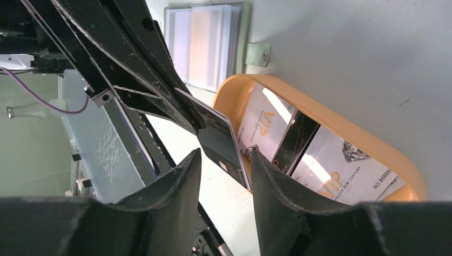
Forward distance along the approach axis, fingertips to the yellow tray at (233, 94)? [mm] Use a full sentence.

In the pointing direction, the distance still to close between the jaws and the yellow tray is 100 millimetres.

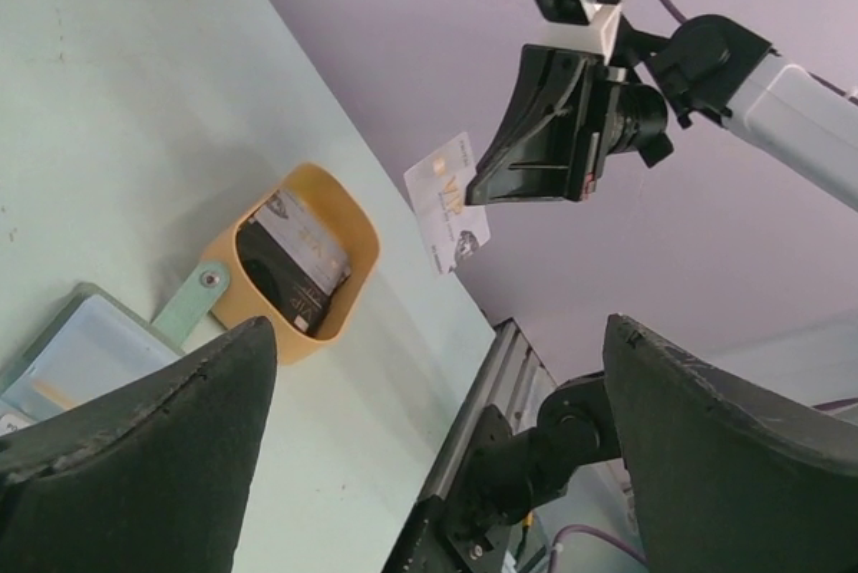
Forward distance along the approach axis, fingertips to the pale credit card at (452, 223)? [mm] Use a full sentence.

In the pointing direction, the distance still to close between the jaws and the pale credit card at (452, 223) is 189 millimetres.

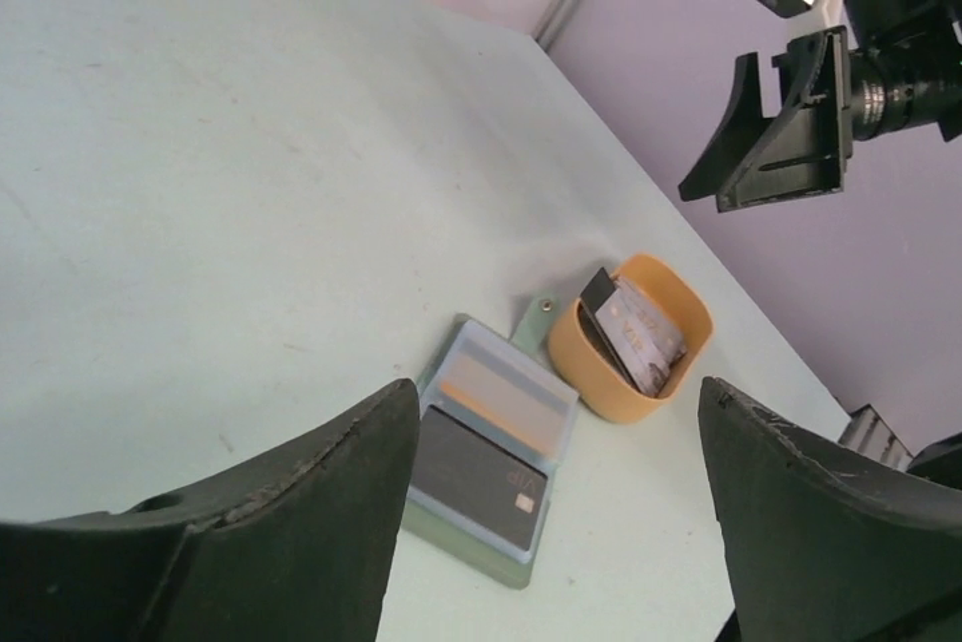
Forward distance along the approach axis, fingertips to the black credit card at (468, 474)? [mm] Use a full sentence.

In the pointing direction, the distance still to close between the jaws and the black credit card at (468, 474) is 57 millimetres.

